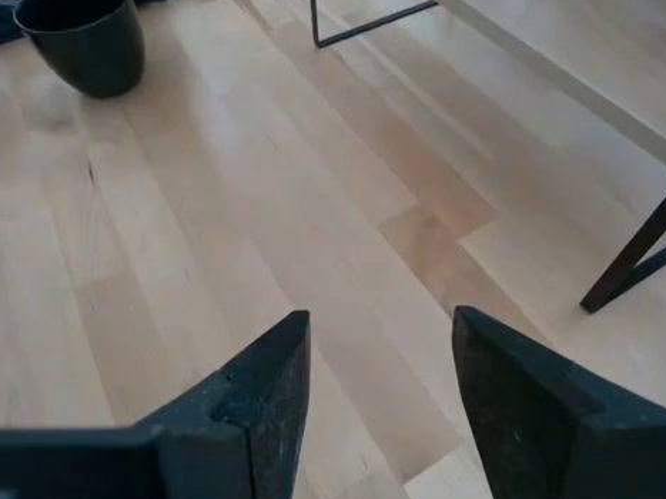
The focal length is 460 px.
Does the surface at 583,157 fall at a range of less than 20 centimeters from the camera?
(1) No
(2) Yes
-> 1
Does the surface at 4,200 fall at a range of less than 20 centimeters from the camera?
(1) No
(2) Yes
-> 1
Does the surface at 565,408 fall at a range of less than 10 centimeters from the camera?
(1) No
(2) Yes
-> 2
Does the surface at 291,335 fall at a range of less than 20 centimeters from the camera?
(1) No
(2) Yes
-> 2
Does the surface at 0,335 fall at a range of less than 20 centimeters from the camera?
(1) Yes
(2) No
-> 2
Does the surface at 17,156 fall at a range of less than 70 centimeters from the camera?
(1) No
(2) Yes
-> 2
